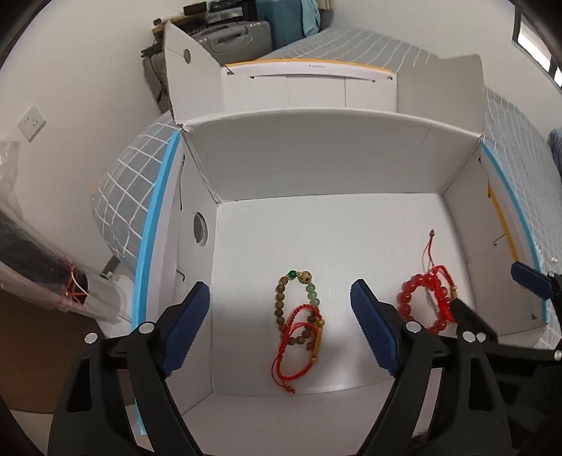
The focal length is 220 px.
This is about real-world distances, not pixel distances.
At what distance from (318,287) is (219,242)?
0.393 ft

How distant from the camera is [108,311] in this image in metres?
0.618

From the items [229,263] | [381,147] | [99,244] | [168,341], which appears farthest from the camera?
[99,244]

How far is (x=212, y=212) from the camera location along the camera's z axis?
24.1 centimetres

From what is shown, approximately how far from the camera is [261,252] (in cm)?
23.2

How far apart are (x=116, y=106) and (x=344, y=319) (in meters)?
0.879

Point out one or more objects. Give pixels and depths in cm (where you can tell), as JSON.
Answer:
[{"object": "open white cardboard box", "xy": [317, 157], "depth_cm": 20.3}, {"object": "brown wooden bead bracelet", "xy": [299, 306]}, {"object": "red cord bracelet", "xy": [293, 346]}]

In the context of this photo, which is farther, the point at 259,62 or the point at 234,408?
the point at 259,62

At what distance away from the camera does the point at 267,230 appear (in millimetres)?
243

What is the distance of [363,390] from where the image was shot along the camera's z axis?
150 mm

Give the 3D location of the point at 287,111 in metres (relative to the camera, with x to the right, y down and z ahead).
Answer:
(0.006, -0.097, 0.157)

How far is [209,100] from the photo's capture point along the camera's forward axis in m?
0.245

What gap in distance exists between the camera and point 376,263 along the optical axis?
21.9cm

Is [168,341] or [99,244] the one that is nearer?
[168,341]

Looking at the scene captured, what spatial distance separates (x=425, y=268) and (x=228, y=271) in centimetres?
22.8

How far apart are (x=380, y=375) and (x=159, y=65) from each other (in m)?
0.850

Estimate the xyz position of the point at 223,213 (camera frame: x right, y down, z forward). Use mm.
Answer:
(-68, -21, 255)

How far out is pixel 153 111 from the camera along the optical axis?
0.649 m
